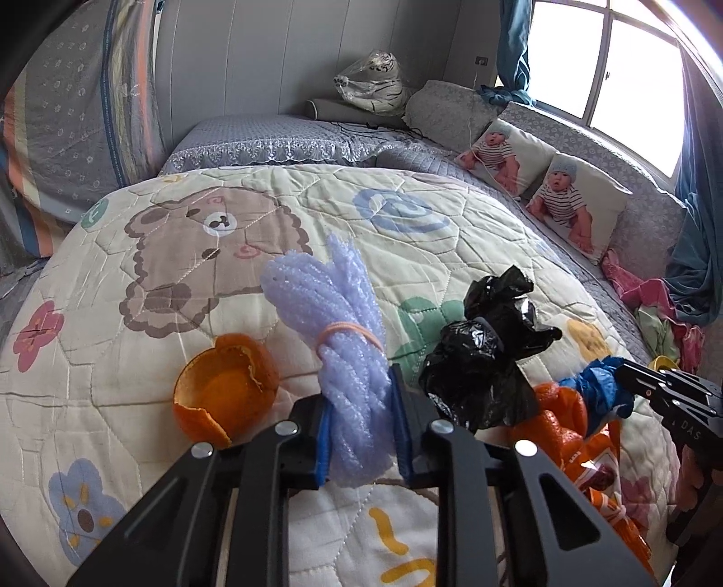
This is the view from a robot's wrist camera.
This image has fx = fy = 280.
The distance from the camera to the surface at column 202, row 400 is 11.3 centimetres.
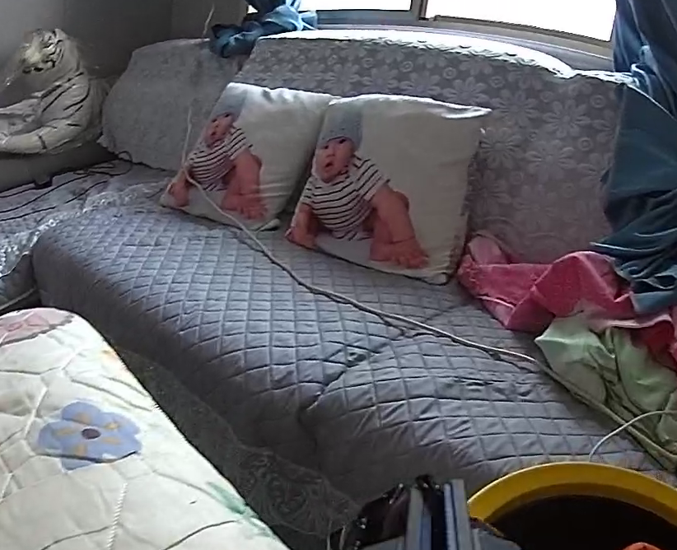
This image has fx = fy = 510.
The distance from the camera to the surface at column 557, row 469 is 34.9 centimetres.
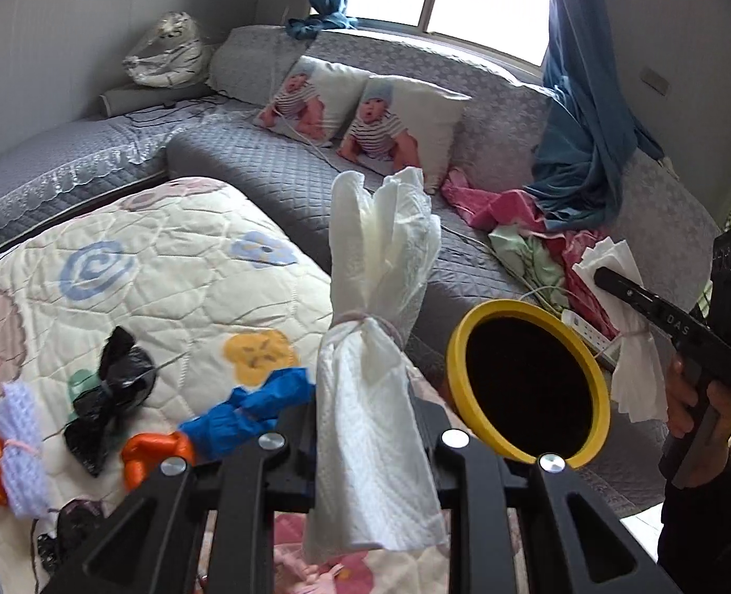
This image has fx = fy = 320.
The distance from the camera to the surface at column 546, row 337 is 46.5 centimetres.
